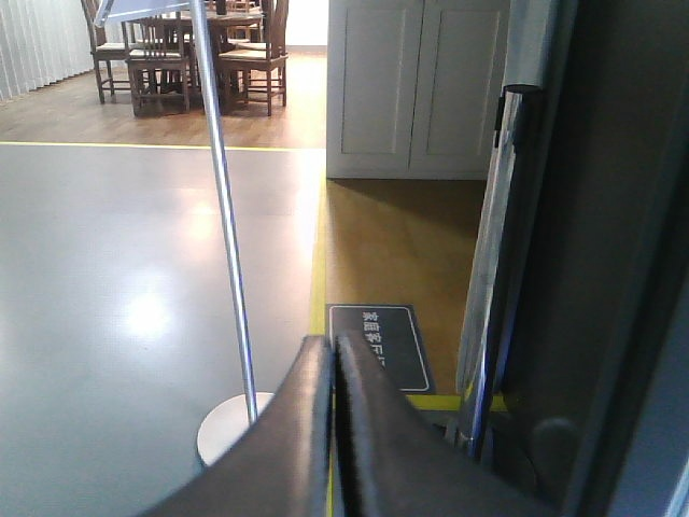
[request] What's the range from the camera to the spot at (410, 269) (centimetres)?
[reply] Around 208.9 centimetres
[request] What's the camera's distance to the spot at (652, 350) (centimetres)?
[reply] Around 33.4 centimetres
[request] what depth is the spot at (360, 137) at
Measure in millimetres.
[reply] Around 3047 millimetres
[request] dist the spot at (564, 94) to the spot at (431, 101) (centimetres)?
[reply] Around 196.2 centimetres
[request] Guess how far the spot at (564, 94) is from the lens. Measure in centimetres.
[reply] Around 100.0 centimetres
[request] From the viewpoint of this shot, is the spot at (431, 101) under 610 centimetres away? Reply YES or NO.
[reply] YES
